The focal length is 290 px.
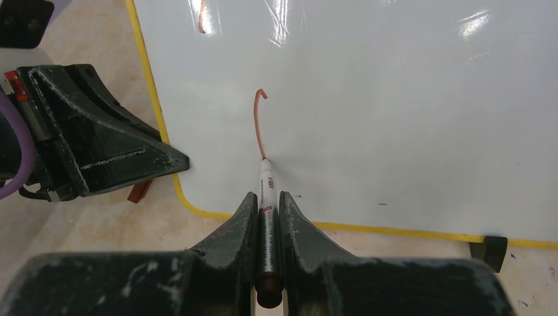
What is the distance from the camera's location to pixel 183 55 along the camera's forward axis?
0.643 ft

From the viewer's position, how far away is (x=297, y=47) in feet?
0.58

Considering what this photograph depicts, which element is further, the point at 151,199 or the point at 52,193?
the point at 151,199

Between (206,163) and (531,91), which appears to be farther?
(206,163)

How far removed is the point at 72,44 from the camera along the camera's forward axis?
0.46m

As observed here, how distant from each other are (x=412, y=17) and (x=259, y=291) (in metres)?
0.16

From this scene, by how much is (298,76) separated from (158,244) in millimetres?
217

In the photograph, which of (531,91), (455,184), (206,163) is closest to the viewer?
(531,91)

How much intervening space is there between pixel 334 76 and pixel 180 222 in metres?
0.21

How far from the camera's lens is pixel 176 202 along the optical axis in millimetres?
301

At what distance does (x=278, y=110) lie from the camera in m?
0.20

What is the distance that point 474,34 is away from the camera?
0.506 feet

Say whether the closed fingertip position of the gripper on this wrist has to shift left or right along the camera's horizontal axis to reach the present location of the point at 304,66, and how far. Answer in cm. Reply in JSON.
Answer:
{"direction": "right", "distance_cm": 2.0}

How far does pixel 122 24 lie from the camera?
0.46 metres

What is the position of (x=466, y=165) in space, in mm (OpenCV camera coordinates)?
(124, 4, 188)

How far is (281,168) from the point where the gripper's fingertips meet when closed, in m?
0.07

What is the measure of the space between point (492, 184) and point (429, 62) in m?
0.10

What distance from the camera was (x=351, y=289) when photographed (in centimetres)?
3.3

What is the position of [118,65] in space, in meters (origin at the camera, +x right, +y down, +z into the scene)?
(-0.236, -0.139, 0.414)

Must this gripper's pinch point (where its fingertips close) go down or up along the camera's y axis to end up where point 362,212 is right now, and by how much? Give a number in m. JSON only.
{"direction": "down", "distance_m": 0.021}

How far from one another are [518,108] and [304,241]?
0.540 feet

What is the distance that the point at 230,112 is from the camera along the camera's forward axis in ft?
0.68

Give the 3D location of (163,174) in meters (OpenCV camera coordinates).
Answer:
(-0.095, 0.012, 0.233)

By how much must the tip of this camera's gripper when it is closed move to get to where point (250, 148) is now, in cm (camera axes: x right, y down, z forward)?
(-1.8, -2.9, 7.0)

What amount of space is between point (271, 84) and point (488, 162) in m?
0.15

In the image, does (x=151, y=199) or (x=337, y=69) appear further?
(x=151, y=199)

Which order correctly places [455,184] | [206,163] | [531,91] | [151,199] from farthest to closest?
[151,199]
[206,163]
[455,184]
[531,91]
